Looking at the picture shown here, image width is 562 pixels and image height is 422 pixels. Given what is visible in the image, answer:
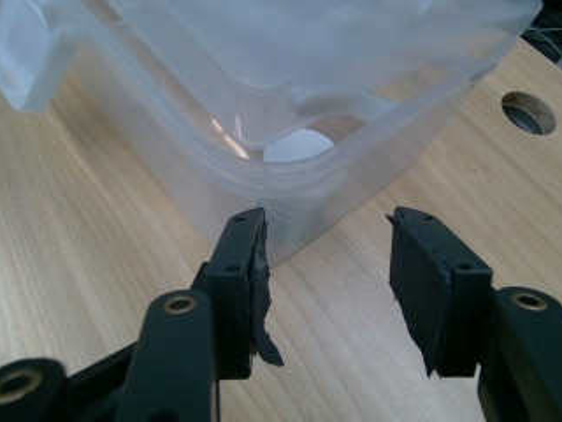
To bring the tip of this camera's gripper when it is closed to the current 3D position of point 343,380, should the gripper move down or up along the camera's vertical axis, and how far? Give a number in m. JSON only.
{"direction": "down", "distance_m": 0.080}

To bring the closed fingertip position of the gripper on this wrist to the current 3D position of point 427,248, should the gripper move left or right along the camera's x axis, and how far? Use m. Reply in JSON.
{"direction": "right", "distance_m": 0.018}

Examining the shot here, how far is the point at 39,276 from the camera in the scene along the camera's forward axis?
0.661 ft

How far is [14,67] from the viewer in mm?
196

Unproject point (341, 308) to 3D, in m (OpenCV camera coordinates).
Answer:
(0.034, 0.054, 0.211)

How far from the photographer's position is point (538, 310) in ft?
0.207

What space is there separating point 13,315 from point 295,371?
0.142 m

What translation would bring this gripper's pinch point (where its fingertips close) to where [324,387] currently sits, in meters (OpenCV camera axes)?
(0.008, 0.082, 0.079)

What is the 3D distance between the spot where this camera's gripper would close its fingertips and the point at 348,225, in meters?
0.129

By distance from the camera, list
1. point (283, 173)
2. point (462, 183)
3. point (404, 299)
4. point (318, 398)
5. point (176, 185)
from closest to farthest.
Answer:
point (404, 299)
point (283, 173)
point (318, 398)
point (176, 185)
point (462, 183)

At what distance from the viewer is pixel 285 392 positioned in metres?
0.187

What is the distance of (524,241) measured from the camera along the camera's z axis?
24.8 cm

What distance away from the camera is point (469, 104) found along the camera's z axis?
30.8cm

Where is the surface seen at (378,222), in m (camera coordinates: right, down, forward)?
(0.063, 0.007, 0.242)

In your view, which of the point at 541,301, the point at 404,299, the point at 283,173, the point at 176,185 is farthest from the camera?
the point at 176,185

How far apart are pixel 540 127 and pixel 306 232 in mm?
241

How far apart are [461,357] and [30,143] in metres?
0.262

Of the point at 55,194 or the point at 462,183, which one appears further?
the point at 462,183

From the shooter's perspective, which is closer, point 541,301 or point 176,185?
point 541,301

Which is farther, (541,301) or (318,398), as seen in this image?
(318,398)

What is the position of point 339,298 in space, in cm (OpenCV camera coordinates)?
(3.3, 4.9, 21.4)

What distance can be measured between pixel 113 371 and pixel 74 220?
0.180 m

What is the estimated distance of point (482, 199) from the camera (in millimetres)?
261

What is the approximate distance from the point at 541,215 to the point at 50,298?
31.1 cm

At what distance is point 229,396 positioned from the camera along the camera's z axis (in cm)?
18.4

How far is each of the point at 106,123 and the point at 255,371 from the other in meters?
0.183

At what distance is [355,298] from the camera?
0.215 metres
